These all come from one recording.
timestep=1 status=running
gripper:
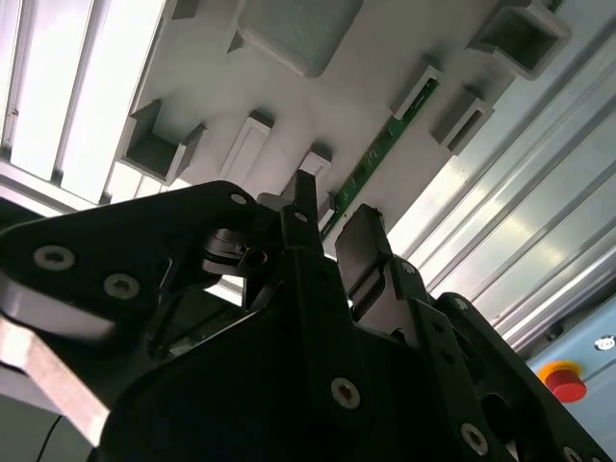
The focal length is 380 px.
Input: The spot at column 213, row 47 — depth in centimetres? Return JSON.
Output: {"result_cm": 24}
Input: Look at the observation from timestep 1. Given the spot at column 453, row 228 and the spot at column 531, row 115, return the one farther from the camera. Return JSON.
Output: {"result": "spot at column 453, row 228"}
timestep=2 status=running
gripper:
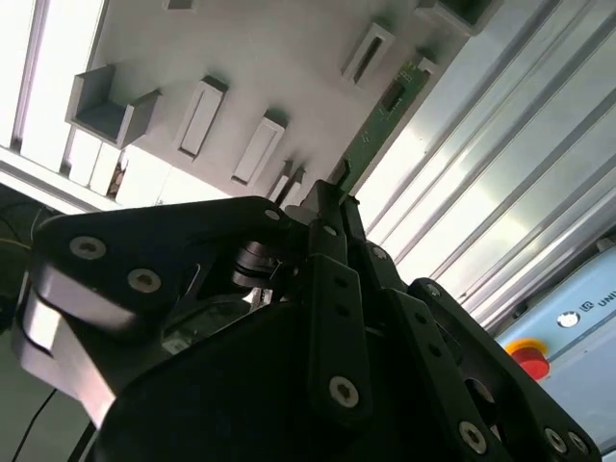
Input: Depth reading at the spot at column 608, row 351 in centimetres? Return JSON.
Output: {"result_cm": 34}
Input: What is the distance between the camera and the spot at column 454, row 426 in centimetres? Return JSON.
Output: {"result_cm": 7}
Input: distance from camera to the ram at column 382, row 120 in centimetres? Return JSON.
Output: {"result_cm": 17}
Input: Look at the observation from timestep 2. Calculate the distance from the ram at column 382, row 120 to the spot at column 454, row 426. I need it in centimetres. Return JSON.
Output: {"result_cm": 13}
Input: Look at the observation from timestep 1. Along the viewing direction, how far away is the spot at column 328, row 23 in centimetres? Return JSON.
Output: {"result_cm": 11}
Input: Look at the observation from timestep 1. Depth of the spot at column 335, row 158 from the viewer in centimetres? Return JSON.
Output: {"result_cm": 27}
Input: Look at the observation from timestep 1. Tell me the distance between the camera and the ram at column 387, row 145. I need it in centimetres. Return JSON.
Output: {"result_cm": 25}
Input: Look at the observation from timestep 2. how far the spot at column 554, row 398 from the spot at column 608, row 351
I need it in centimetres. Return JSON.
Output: {"result_cm": 7}
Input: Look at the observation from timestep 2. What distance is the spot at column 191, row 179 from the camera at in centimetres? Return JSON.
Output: {"result_cm": 31}
